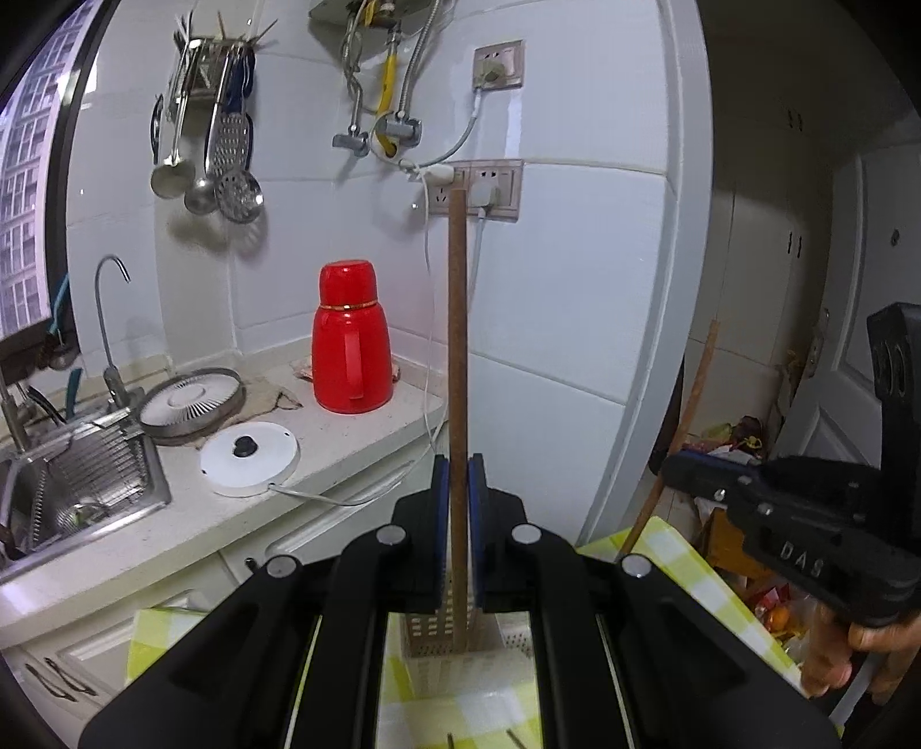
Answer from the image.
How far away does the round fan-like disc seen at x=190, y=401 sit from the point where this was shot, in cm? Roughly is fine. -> 47 cm
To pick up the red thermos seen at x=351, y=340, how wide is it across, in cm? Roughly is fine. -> 13 cm
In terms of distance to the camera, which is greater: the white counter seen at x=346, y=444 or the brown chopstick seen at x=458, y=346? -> the white counter
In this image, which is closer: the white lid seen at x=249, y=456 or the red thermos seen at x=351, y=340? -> the white lid
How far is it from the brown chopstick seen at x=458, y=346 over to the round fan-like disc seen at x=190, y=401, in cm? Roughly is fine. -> 58 cm
